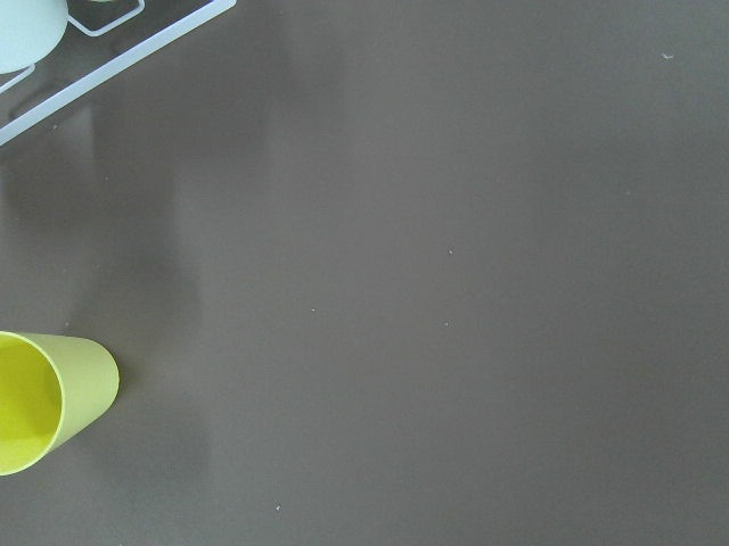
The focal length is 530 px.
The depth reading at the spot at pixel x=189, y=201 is 36 centimetres.
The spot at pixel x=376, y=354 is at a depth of 36 centimetres.
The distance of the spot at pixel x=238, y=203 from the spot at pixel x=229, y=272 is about 5 centimetres.
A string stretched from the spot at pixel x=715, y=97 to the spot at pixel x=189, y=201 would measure 36 centimetres.
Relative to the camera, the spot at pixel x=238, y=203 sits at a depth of 36 centimetres.
